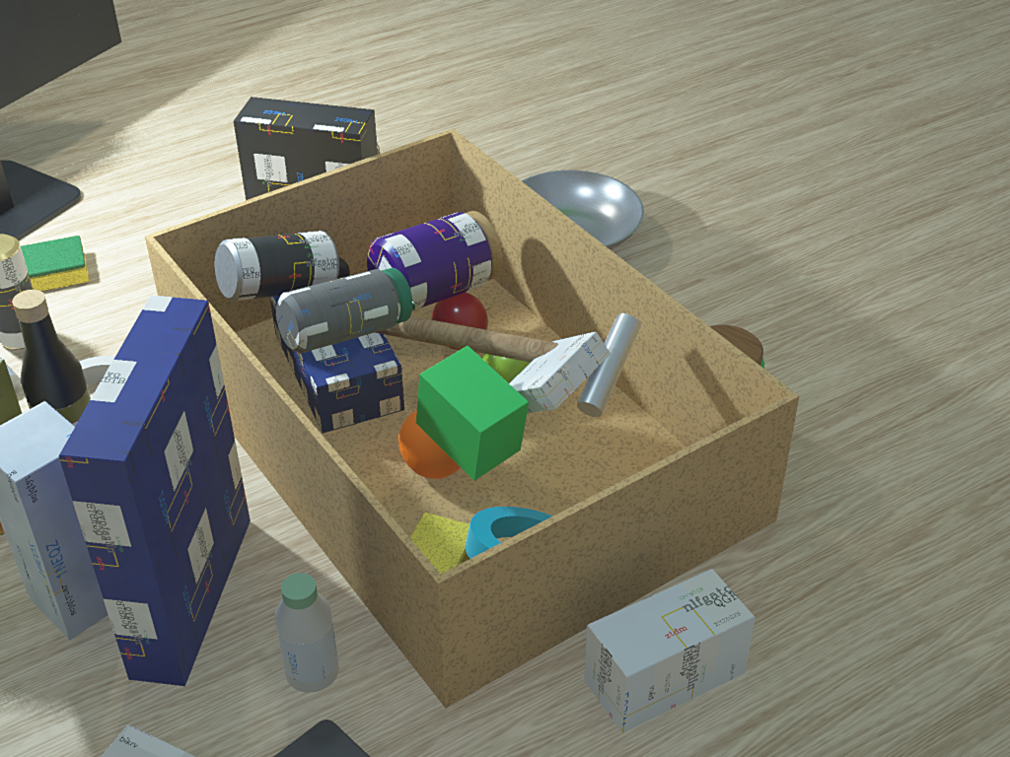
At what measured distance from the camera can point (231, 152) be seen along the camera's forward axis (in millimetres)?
1913

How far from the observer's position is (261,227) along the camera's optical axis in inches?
60.37

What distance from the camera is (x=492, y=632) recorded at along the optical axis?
1.17 metres

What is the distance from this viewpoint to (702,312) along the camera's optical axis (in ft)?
5.33

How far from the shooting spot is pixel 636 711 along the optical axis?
3.805ft

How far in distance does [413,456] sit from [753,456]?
343mm

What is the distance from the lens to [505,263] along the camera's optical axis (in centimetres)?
163.1

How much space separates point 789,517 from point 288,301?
1.818ft

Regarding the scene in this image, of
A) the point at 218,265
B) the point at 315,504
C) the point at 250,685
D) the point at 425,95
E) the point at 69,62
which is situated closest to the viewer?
the point at 250,685

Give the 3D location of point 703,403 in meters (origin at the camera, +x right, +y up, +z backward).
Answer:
(0.205, -0.026, -1.379)

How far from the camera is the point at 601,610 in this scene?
49.46 inches

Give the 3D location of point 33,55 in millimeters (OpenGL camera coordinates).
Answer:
(-623, 427, -1764)

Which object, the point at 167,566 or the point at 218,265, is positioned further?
the point at 218,265

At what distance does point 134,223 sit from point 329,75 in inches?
18.19

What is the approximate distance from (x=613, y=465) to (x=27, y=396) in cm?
60.1

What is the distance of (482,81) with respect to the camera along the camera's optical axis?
2067 millimetres

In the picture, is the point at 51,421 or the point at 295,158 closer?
the point at 51,421

